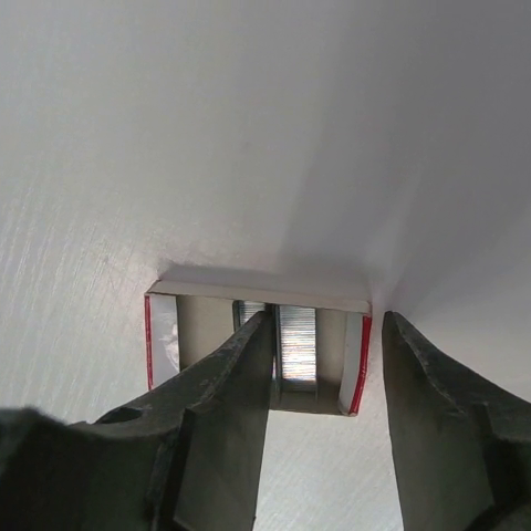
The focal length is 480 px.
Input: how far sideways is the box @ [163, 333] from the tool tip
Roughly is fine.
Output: left: 5cm
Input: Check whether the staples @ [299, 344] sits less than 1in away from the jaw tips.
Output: yes
